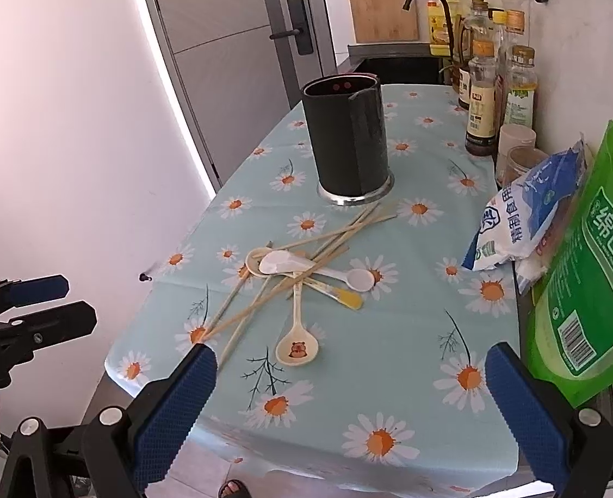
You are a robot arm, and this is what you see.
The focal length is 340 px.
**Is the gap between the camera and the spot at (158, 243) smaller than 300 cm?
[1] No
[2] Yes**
2

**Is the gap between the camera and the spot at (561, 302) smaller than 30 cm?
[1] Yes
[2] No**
1

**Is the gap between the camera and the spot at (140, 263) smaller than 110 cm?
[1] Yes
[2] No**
2

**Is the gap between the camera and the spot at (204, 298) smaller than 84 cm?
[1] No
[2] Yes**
2

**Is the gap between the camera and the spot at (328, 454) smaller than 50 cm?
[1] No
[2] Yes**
2

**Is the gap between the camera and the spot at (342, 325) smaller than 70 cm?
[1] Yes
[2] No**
1

